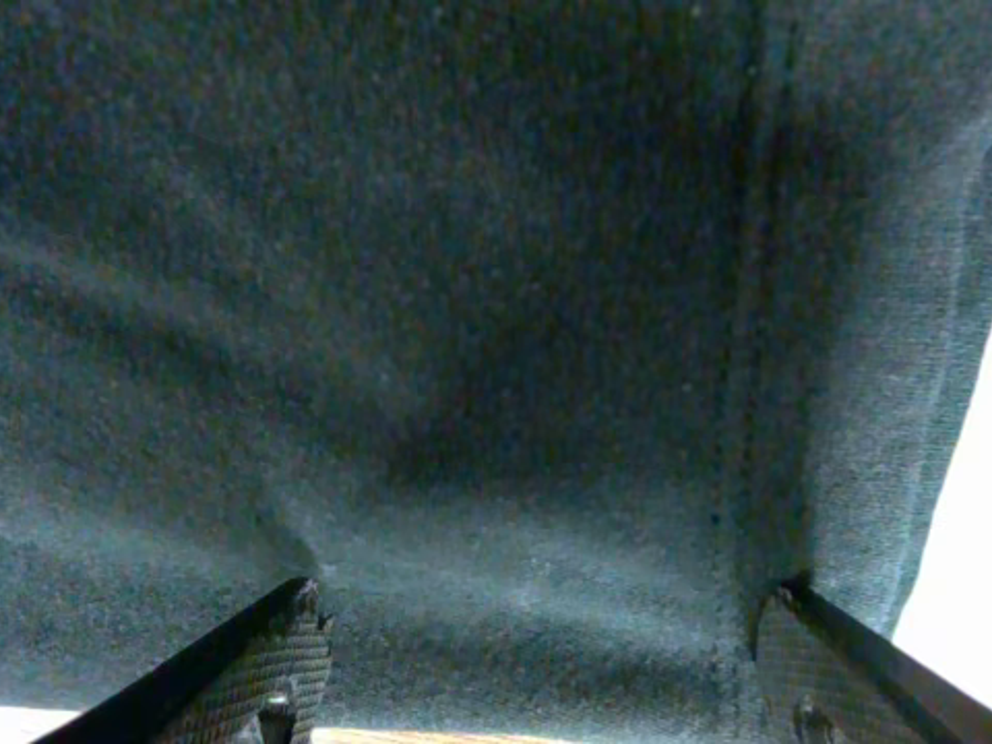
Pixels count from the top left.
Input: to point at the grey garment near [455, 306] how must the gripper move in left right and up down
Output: Left 0.010 m, then up 0.045 m
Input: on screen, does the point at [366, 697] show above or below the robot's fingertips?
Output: Below
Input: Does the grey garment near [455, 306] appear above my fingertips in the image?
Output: Yes
